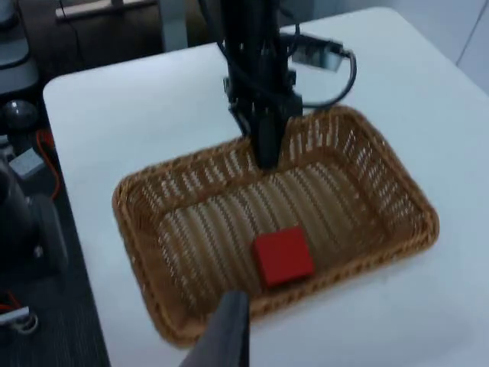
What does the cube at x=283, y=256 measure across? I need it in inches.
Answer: ~2.5 in.
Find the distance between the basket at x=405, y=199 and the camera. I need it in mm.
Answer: ~562 mm.
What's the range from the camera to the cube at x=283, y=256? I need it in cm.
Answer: ~52.8 cm.
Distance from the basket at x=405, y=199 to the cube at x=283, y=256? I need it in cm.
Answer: ~16.6 cm.
